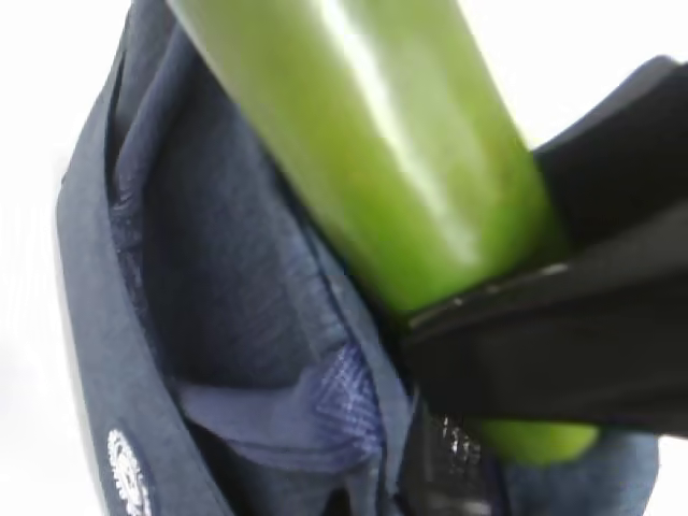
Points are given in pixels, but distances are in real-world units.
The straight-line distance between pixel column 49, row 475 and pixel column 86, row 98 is 212 mm.
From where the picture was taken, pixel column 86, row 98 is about 326 mm away.
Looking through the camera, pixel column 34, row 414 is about 250 mm away.
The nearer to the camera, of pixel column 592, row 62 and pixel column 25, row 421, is pixel column 25, row 421.
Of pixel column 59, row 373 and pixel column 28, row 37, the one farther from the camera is pixel column 28, row 37.
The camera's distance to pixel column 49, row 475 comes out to 243 mm.
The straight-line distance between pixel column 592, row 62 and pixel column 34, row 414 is 546 mm.
